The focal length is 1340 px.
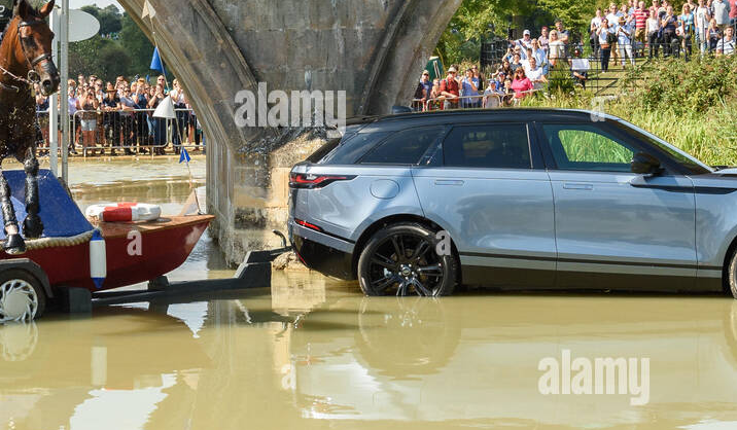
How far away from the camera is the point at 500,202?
33.8 ft

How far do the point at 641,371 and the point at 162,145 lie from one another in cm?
2282

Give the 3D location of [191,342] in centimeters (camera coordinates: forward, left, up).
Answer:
(880, 116, -84)

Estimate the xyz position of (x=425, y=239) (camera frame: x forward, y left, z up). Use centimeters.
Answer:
(1044, -44, -19)

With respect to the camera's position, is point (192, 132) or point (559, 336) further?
point (192, 132)

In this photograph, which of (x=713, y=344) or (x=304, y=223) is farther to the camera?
(x=304, y=223)

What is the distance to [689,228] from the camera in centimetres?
1015

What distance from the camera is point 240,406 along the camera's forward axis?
271 inches

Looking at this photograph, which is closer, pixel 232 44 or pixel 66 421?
pixel 66 421

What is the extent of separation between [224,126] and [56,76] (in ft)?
13.6

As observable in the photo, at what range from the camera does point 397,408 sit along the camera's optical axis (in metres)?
6.83

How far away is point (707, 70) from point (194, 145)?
1269 centimetres

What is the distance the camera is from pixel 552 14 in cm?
5232

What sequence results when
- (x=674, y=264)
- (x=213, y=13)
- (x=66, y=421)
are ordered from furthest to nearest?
(x=213, y=13) > (x=674, y=264) > (x=66, y=421)

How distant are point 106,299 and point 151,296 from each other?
34cm

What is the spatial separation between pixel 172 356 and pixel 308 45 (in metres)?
5.33

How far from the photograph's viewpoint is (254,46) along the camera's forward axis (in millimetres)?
12885

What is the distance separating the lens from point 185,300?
10238 mm

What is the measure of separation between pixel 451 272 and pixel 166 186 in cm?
1101

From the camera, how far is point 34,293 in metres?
9.39

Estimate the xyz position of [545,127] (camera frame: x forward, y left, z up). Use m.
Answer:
(10.50, -1.37, 0.69)

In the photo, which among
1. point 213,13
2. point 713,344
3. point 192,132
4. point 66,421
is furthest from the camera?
point 192,132

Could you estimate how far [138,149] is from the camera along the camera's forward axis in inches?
1147
